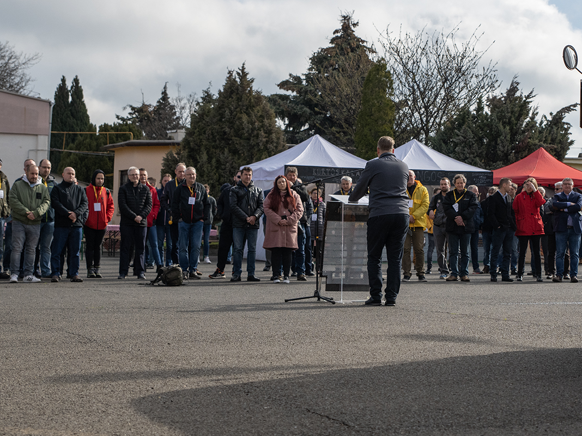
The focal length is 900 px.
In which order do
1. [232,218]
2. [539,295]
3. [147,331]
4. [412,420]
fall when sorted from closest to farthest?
1. [412,420]
2. [147,331]
3. [539,295]
4. [232,218]

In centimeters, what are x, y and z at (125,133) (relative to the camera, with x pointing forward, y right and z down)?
(6871, -1220, -636)

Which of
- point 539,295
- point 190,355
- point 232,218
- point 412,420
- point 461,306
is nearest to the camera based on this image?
point 412,420

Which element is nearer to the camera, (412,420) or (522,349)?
(412,420)

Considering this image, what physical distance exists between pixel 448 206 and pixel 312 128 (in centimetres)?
3810

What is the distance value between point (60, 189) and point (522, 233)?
8512mm

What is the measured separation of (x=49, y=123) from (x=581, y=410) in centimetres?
3167

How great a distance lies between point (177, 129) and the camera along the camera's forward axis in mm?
66045

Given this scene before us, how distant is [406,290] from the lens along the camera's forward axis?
1407cm

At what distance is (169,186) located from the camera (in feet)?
56.1

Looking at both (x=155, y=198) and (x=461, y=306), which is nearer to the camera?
(x=461, y=306)

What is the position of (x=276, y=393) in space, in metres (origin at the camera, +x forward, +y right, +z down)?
(5.29, -0.08, 1.00)

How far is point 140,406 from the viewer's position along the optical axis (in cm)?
494

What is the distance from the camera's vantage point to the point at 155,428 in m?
4.44

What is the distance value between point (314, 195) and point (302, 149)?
561cm

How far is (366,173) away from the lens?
435 inches

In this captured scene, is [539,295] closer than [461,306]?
No

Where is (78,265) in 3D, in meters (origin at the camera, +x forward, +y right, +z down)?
(15.99, -3.60, 0.79)

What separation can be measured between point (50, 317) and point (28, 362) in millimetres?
3127

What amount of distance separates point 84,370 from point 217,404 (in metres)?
1.45

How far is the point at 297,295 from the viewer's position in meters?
12.7

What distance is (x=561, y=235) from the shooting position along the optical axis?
17.4m

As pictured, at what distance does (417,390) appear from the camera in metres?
5.33
